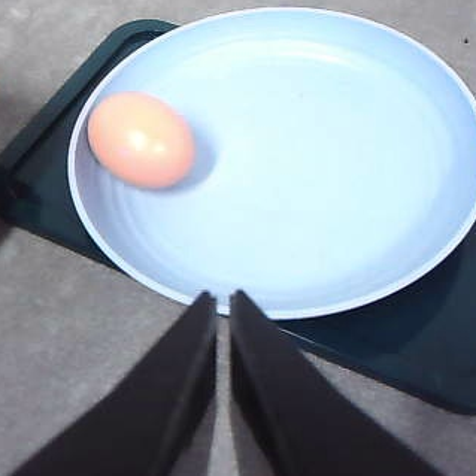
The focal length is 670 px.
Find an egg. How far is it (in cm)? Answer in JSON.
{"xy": [139, 136], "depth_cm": 31.4}
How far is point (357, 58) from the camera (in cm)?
37.4
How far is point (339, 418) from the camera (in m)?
0.08
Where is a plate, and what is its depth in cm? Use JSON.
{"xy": [337, 179], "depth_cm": 33.3}
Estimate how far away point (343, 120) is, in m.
0.36
